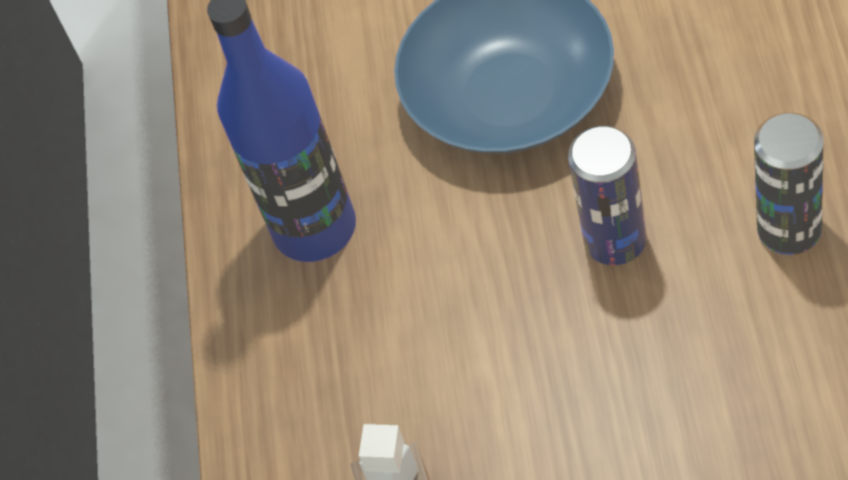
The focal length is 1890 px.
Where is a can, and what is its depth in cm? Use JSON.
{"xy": [608, 195], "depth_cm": 148.3}
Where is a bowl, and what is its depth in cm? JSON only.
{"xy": [503, 70], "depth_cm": 170.0}
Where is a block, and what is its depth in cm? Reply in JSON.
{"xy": [381, 448], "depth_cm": 138.2}
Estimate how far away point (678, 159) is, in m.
1.62
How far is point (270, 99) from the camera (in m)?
1.46
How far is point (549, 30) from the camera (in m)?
1.70
